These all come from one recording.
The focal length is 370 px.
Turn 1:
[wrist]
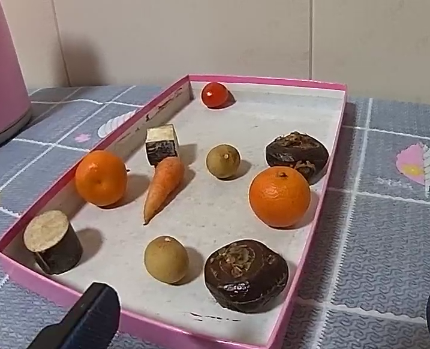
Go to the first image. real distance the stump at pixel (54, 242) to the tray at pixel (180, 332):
0.108 m.
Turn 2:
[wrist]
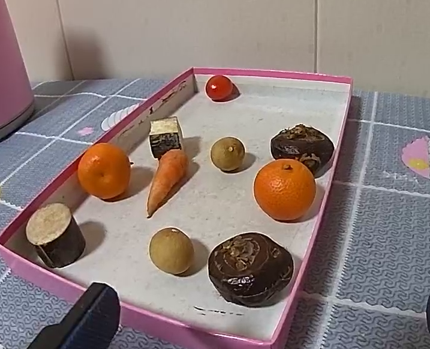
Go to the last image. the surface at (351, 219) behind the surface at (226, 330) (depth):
0.054 m.
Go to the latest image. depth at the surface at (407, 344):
0.149 m.
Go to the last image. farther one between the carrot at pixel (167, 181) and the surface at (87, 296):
The carrot at pixel (167, 181).
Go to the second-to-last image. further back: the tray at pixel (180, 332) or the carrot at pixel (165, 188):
The carrot.
